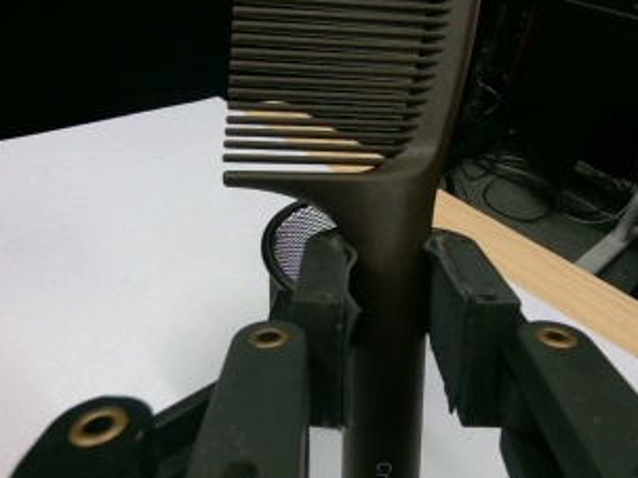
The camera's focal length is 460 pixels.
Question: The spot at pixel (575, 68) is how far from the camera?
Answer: about 1.45 meters

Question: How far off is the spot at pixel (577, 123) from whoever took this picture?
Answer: about 1.43 meters

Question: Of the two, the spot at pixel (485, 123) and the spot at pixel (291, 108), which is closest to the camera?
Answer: the spot at pixel (291, 108)

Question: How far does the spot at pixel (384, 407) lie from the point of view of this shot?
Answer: about 0.09 meters

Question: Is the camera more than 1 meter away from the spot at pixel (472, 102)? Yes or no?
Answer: yes

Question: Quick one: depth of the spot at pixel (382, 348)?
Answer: about 0.09 meters

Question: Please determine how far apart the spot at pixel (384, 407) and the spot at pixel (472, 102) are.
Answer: about 1.88 meters

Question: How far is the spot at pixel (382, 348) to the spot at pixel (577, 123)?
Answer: about 1.62 meters

